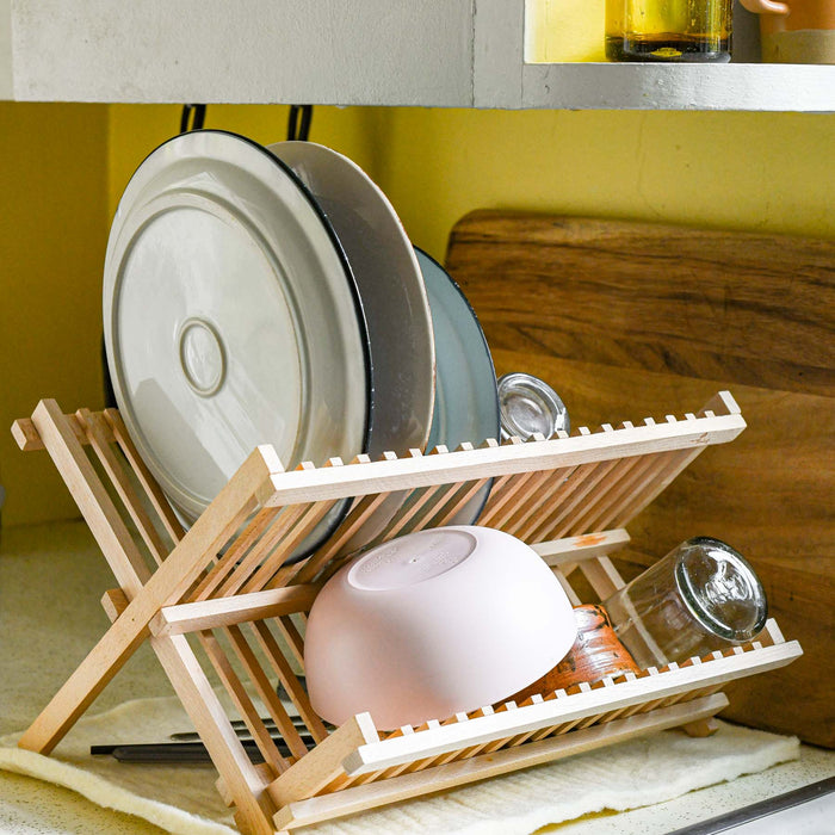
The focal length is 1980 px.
Is the glass tumbler at <688, 604>'s width under 2.7 centimetres? Yes or no? No
What's your best estimate of how long the peach colored object at <433, 628> is? Roughly is fine. Spell it out. Fifteen centimetres
The large round plate at <229, 321> — real length? Roughly is fine. Spell it out. Twenty-six centimetres
From where the camera stands, is the wooden cutting board at <675, 362> or the large round plate at <229, 321> closer? The large round plate
What's the distance to the glass tumbler at <688, 604> from the camera position? Roughly is fine. Spell it out. One hundred twenty-two centimetres
Straight-line distance, the peach colored object at <433, 628> to the wooden cutting board at <675, 362>? Roughly is fine. Spell it out. Thirty-six centimetres
